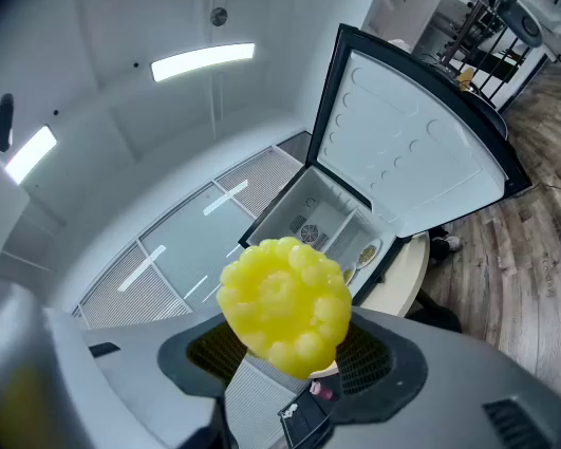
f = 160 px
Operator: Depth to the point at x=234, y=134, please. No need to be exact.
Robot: roughly 8 feet
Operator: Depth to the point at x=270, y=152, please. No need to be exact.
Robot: roughly 8 feet
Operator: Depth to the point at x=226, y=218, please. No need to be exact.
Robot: roughly 6 feet
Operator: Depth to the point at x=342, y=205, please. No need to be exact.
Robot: roughly 2 feet
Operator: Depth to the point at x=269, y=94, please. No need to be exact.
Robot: roughly 9 feet
